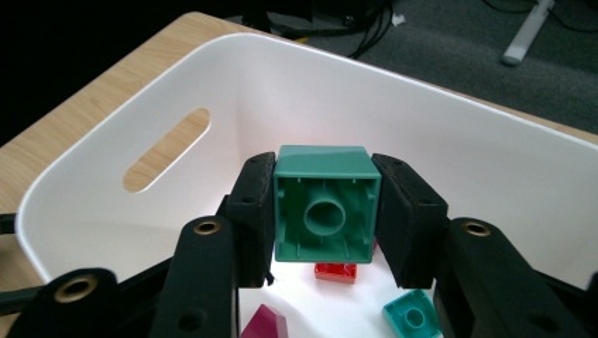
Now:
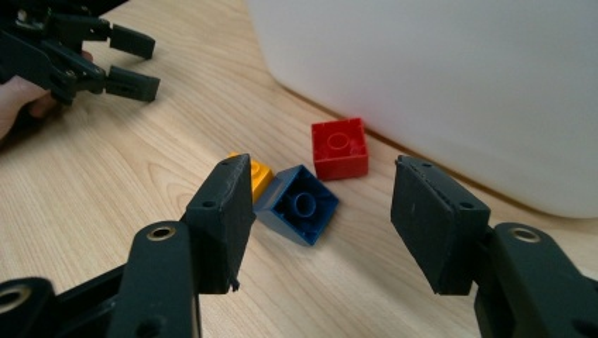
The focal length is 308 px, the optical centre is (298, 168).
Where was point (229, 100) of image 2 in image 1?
hidden
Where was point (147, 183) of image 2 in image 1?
out of view
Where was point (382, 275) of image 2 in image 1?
out of view
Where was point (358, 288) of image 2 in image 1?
out of view
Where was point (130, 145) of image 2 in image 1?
out of view
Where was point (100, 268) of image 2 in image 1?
out of view
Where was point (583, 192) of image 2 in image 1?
out of view
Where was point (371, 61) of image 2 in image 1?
out of view
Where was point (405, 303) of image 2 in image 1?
out of view
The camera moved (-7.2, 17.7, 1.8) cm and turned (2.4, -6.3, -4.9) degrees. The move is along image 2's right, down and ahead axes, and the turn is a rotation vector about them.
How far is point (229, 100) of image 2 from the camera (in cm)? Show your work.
Same point in image 1: hidden, so can't triangulate
Depth ≈ 26.3 cm
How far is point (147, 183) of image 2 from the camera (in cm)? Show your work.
Same point in image 1: out of view, so can't triangulate
Depth ≈ 22.1 cm
